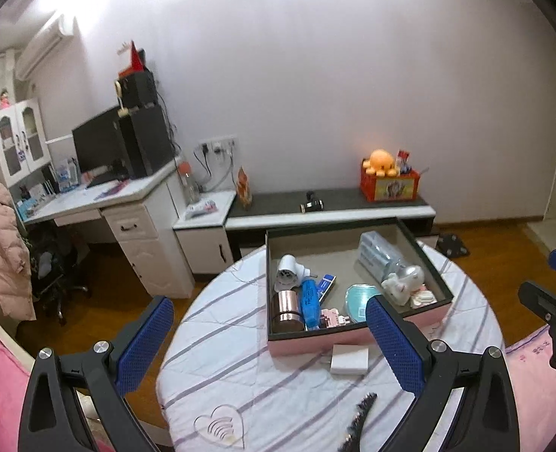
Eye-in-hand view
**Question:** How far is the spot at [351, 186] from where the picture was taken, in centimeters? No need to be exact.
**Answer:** 144 centimeters

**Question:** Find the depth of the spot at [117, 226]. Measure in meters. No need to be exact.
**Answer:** 1.00 meters

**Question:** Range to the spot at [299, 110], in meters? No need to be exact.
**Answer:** 1.20 meters

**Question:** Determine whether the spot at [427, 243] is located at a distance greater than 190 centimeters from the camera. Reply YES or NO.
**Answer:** NO

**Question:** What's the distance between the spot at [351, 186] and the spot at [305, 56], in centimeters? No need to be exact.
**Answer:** 85 centimeters

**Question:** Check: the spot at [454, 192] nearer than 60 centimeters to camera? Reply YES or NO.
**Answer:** NO

